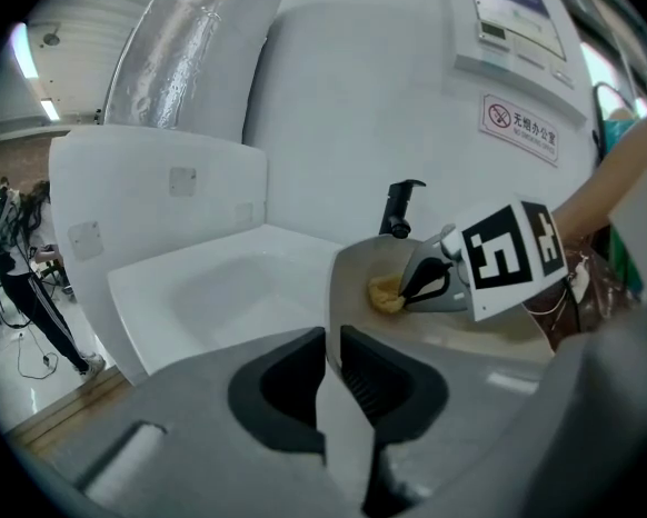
What is the depth value of the point at (394, 151)?
Answer: 33.2 cm
farther from camera: the point at (315, 195) than the point at (208, 332)? Write 1 for yes and 0 for no.
Answer: 1
Does the camera see the point at (216, 304) from a shorter distance than the point at (402, 145)? Write 1 for yes and 0 for no.
Answer: 1
